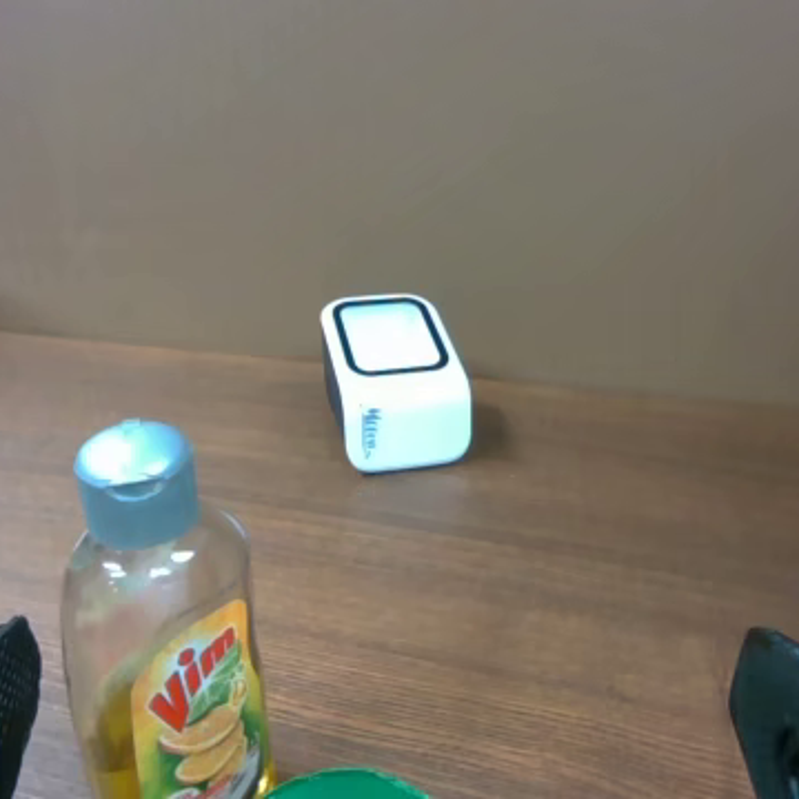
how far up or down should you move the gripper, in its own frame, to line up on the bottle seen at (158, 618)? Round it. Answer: The gripper should go 3 inches down.
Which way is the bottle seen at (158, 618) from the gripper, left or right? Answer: I'd say left.
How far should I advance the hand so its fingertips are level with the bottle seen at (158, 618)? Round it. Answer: 3 inches along the approach axis.
